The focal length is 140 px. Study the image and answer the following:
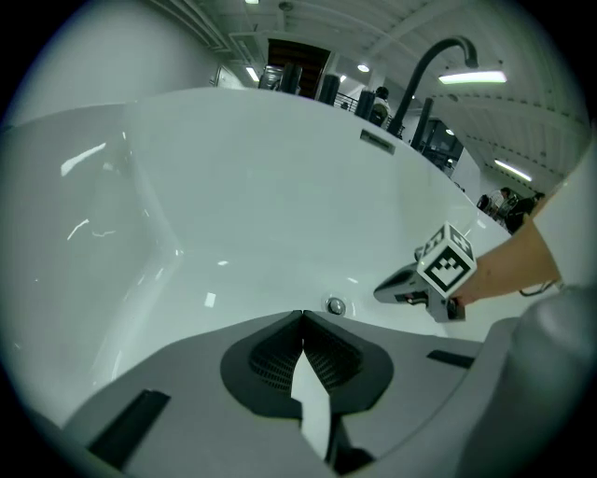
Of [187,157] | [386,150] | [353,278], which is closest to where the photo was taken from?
[187,157]

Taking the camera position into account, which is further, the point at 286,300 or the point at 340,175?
the point at 286,300

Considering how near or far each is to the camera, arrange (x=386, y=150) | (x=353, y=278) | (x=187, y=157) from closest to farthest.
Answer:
1. (x=187, y=157)
2. (x=386, y=150)
3. (x=353, y=278)

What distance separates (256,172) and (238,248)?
22.5 cm

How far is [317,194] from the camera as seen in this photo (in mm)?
357

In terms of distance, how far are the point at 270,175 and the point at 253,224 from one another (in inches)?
5.40

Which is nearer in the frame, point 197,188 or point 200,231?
point 197,188

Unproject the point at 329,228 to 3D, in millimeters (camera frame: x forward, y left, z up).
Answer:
(410, -86, 36)

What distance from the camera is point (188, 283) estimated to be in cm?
32.4

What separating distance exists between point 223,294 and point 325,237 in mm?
341

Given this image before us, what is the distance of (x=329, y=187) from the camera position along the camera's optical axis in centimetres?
34.9

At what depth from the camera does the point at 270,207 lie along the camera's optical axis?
0.360m

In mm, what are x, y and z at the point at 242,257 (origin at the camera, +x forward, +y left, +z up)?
(413, 179, -52)

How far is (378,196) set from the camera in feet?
1.227

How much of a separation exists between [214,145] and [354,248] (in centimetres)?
49.3

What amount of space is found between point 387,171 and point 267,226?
1.230ft

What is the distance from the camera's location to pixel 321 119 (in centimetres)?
26.4

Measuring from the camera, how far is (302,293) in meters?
0.428

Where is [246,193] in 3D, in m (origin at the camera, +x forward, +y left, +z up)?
(0.330, 0.134, 0.116)

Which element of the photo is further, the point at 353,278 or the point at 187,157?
the point at 353,278

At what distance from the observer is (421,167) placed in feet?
1.096

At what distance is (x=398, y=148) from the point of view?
1.010 ft

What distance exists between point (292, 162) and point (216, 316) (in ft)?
1.441
